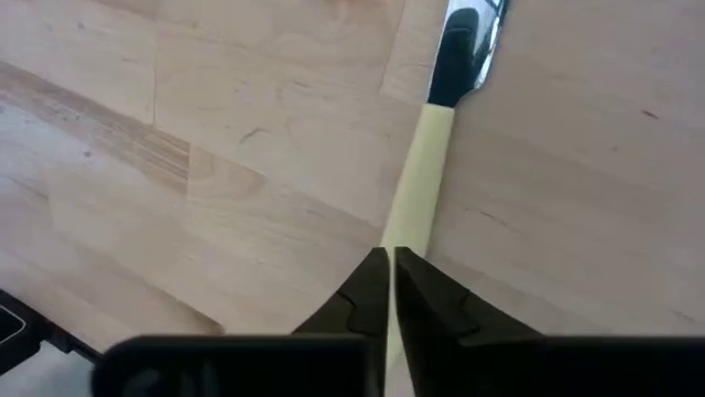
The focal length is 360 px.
**Question:** Tell me the distance from the camera to the knife at [424, 165].
**Answer:** About 0.118 m

**Question:** I want to know how far the surface at [479, 246] is from the camera.
**Answer:** About 0.123 m

**Question:** Next: the surface at [579, 65] or the surface at [152, 341], which is closer to the camera?
**Answer:** The surface at [152, 341]

